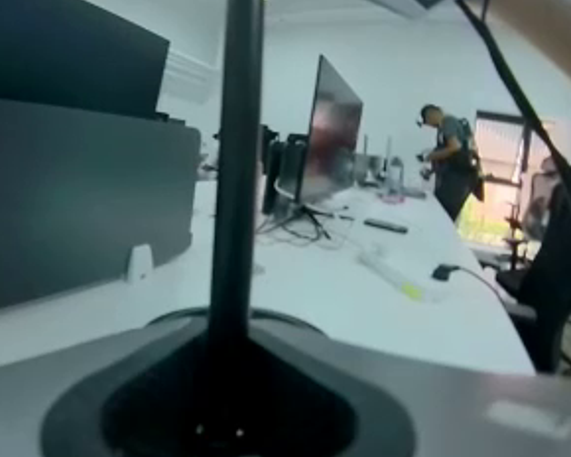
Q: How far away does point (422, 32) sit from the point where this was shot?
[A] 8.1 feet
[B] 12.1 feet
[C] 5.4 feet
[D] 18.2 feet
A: B
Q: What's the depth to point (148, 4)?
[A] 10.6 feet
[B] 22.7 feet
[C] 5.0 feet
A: A
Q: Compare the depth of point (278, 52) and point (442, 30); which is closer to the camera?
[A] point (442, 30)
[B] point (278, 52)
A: A
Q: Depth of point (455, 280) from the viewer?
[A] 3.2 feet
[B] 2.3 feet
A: B
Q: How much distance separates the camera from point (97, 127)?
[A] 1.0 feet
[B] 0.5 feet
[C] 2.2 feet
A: A
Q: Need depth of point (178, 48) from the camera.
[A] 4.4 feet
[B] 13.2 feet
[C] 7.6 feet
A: B
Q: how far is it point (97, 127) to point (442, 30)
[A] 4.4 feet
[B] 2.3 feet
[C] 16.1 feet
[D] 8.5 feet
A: C
